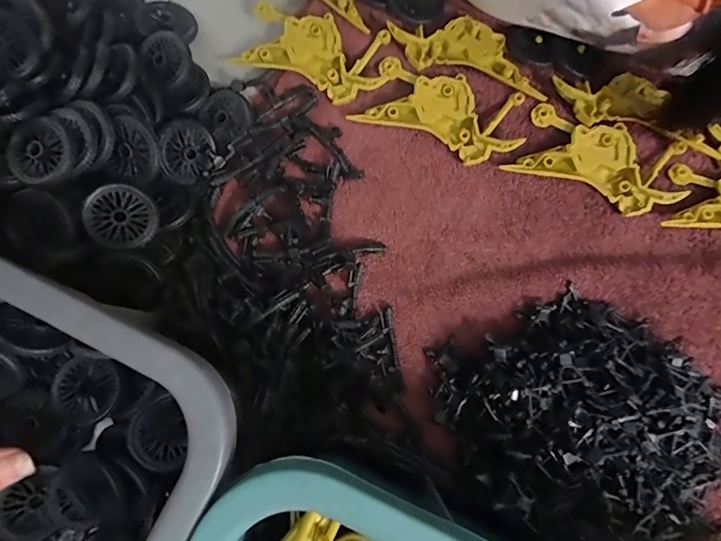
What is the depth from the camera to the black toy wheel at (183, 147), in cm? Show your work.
Edge pixels: (187, 118), (187, 184)
Physical size across the view ≈ 4.0 cm
Apparent size = 184 - 118 = 66 px
Focal length ≈ 430 px
Distance = focal length × physical size / apparent size = 430 × 4.0 / 66 = 26.1 cm
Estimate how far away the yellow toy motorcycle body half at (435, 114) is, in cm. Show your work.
Edge pixels: (346, 116), (525, 141)
Physical size across the view ≈ 11.5 cm
Apparent size = √((525 - 346)² + (141 - 116)²) = 181 px
Distance = focal length × physical size / apparent size = 430 × 11.5 / 181 = 27.3 cm
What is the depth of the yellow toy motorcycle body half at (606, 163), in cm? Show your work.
Edge pixels: (499, 166), (689, 193)
Physical size across the view ≈ 12.0 cm
Apparent size = √((689 - 499)² + (193 - 166)²) = 192 px
Distance = focal length × physical size / apparent size = 430 × 12.0 / 192 = 26.9 cm
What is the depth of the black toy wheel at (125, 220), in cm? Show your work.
Edge pixels: (81, 215), (159, 215)
Physical size across the view ≈ 4.5 cm
Apparent size = 159 - 81 = 78 px
Distance = focal length × physical size / apparent size = 430 × 4.5 / 78 = 24.8 cm
